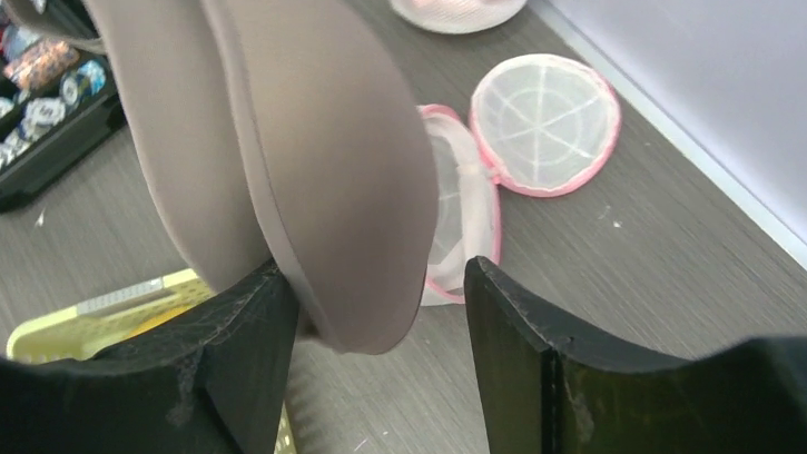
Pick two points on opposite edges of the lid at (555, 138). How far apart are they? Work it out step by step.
Physical span: about 16.0 cm
Endpoints: (514, 57), (579, 186)
Span in pixels = sqrt((579 - 514)^2 + (186 - 57)^2) = 144 px
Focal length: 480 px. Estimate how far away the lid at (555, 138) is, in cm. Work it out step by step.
Depth = focal length * physical span / span in pixels = 480 * 16.0 / 144 = 53.3 cm
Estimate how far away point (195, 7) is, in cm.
12.4
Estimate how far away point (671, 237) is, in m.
0.48
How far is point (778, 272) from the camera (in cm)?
45.8
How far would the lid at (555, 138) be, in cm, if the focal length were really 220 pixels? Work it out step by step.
Depth = focal length * physical span / span in pixels = 220 * 16.0 / 144 = 24.4 cm
